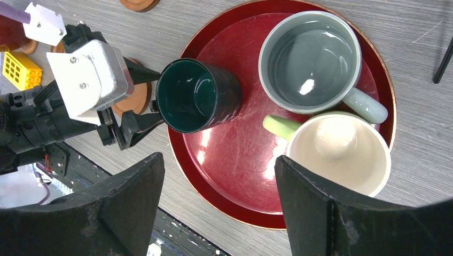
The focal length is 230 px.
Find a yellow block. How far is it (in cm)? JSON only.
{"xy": [21, 70], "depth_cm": 52.6}
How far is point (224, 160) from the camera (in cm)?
36.3
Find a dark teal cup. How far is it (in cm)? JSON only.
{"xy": [195, 96], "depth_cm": 34.0}
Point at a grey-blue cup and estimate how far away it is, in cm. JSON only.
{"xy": [310, 61], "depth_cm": 28.0}
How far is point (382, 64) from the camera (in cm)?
23.5
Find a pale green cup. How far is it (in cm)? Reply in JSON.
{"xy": [339, 152], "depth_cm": 28.6}
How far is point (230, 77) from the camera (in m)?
0.31
